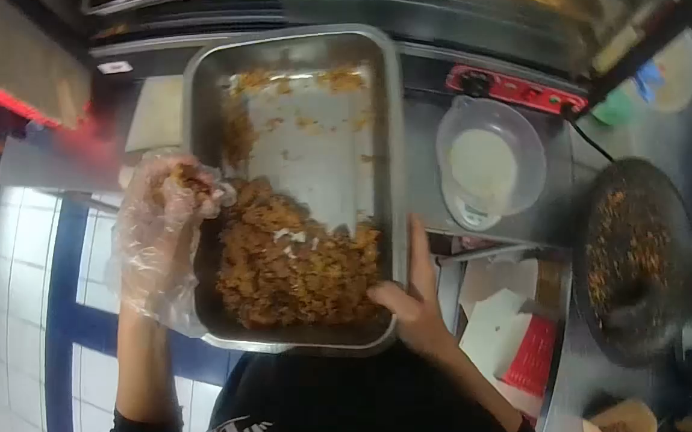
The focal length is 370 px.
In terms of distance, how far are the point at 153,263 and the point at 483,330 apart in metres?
0.878

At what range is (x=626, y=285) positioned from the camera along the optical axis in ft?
1.626

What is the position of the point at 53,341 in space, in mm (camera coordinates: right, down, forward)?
(-1391, 585, 1294)

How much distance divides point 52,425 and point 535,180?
2.201 metres

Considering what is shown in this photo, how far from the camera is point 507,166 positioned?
0.518 meters

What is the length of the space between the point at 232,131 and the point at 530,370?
2.727 feet

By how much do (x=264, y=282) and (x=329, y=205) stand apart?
0.105m

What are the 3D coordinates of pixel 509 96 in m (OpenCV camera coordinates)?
(0.265, -0.193, 0.532)

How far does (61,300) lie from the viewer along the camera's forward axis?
1.306m

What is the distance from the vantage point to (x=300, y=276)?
37.7cm

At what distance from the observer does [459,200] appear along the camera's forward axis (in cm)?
54.1

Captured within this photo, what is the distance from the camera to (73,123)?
48.5cm

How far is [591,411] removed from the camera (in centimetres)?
49.1

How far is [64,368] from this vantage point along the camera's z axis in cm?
127.4

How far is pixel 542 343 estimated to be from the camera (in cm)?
78.3

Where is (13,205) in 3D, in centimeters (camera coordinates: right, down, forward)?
(-165.6, -9.6, 130.7)

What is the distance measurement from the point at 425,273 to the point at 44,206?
1.820 metres
